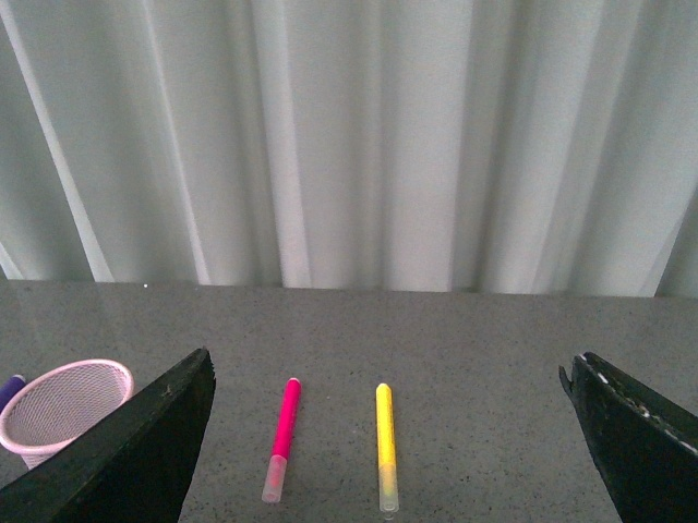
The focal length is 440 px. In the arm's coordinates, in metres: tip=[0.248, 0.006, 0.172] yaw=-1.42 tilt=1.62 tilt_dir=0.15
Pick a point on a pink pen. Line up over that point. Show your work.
Pink pen: pixel (281, 437)
Going straight down, the gripper lands: below the picture
Gap right in the picture ≈ -0.079 m
Gap up in the picture ≈ 0.210 m
Picture right, in the arm's axes = (cos(yaw), sin(yaw)) = (cos(-1.42), sin(-1.42)) = (0.150, -0.989)
Picture up, in the arm's axes = (-sin(yaw), cos(yaw)) = (0.989, 0.150)
Move = gap right * picture right + gap up * picture up = -0.079 * (0.150, -0.989) + 0.210 * (0.989, 0.150) = (0.196, 0.110) m
Target = tip + move = (0.248, 0.006) + (0.196, 0.110) = (0.444, 0.116) m
Distance to move = sqrt(0.196^2 + 0.110^2) = 0.225 m
Lined up before moving (within 0.02 m)? 0.225 >= 0.02, so no
